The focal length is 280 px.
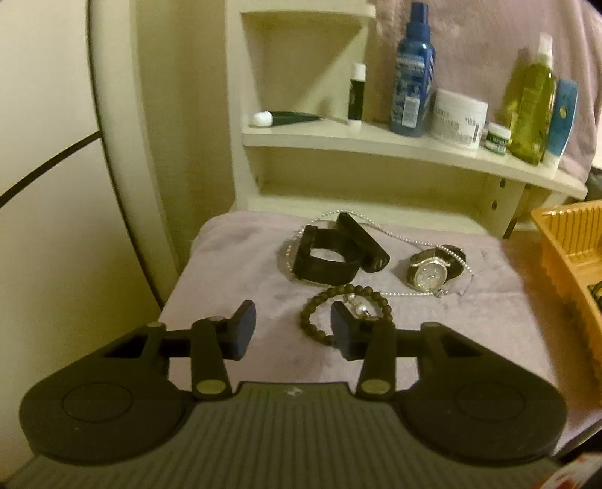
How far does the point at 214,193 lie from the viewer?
39.5cm

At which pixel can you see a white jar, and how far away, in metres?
(457, 117), 0.230 metres

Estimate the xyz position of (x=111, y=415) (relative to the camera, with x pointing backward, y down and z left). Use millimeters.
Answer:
(-42, 38, 39)

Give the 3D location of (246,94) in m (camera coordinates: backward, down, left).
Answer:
(-0.238, -0.135, 0.045)

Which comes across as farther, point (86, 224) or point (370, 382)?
point (86, 224)

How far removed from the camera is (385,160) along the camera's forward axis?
33.5 centimetres

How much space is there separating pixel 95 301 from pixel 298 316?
309mm

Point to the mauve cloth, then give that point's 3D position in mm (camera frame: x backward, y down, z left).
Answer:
(233, 271), at (-228, 27, 50)

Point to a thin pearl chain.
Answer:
(399, 237)

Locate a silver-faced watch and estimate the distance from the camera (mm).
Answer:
[429, 273], 208 mm

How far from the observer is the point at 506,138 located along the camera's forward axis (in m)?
0.24

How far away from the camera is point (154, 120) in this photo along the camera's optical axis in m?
0.32

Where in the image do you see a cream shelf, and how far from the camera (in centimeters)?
[376,139], 24.4 centimeters

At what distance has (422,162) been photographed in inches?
12.91

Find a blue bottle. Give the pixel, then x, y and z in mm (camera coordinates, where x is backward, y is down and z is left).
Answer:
(412,72), at (-218, -158, -112)

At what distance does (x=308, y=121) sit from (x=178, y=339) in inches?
10.17

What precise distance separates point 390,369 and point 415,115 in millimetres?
254

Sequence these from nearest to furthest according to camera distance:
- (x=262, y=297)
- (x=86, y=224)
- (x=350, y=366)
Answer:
(x=350, y=366), (x=262, y=297), (x=86, y=224)

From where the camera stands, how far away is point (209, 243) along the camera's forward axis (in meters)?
0.25

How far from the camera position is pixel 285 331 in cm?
18.5

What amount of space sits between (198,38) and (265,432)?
36.7 centimetres

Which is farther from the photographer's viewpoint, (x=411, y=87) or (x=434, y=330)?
(x=411, y=87)

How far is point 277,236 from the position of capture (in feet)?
0.88
